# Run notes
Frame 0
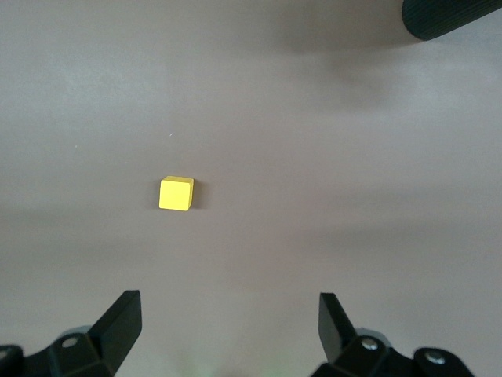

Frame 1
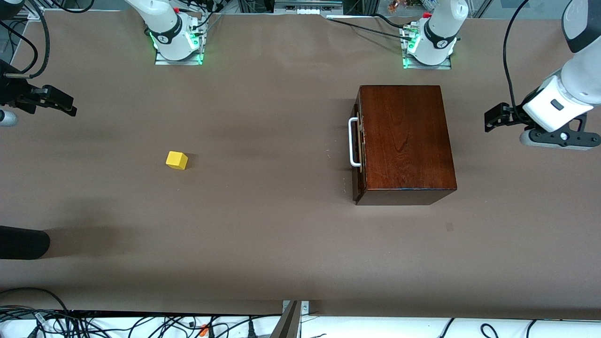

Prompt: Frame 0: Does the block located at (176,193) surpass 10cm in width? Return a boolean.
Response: false

